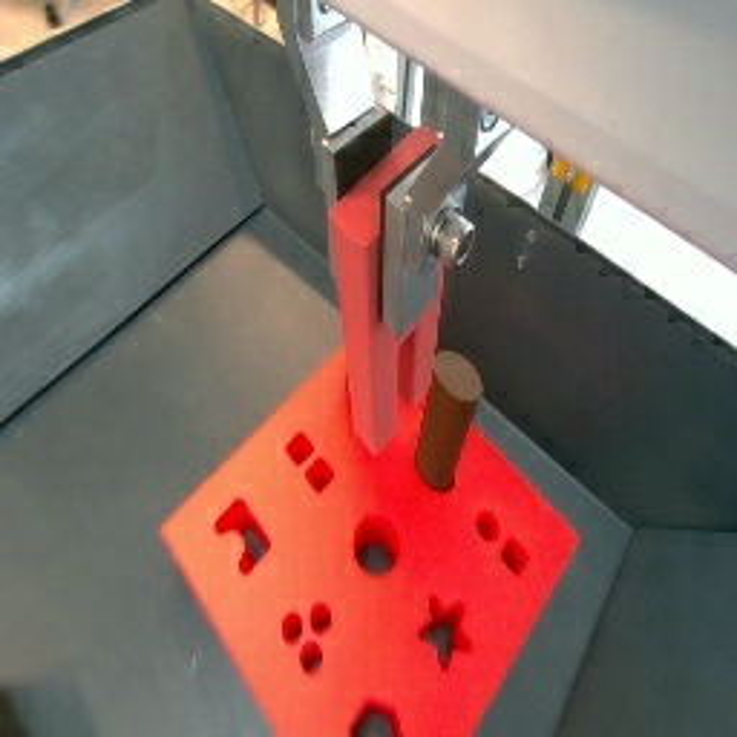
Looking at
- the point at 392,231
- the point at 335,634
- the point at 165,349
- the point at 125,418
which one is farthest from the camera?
the point at 165,349

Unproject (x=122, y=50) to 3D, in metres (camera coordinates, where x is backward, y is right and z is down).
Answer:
(-0.479, -0.256, -0.257)

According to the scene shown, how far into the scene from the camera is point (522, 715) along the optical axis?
0.337m

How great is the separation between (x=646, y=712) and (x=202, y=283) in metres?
0.498

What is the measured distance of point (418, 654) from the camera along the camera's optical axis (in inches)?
12.13

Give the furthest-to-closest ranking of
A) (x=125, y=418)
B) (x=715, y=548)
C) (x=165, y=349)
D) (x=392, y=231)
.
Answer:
1. (x=165, y=349)
2. (x=125, y=418)
3. (x=715, y=548)
4. (x=392, y=231)

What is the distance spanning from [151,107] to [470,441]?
17.12 inches

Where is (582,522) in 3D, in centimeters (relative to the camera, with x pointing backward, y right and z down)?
(-40.5, 20.2, 10.5)

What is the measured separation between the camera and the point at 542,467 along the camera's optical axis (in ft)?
1.402

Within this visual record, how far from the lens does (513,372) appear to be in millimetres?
425

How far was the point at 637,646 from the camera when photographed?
13.20 inches

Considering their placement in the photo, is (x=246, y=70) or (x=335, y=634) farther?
(x=246, y=70)

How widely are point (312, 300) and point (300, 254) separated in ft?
0.185

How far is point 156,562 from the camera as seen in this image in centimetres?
37.8

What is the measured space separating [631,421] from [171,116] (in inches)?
20.57

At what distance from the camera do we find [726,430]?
323 millimetres

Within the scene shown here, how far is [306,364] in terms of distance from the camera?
1.546 feet

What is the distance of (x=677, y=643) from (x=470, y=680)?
0.155m

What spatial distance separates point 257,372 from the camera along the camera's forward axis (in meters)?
0.464

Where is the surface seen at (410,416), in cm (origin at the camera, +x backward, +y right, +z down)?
(-39.1, 4.3, 3.1)

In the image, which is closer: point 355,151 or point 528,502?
point 355,151

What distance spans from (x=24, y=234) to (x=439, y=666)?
1.559 ft

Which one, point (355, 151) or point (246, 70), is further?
point (246, 70)
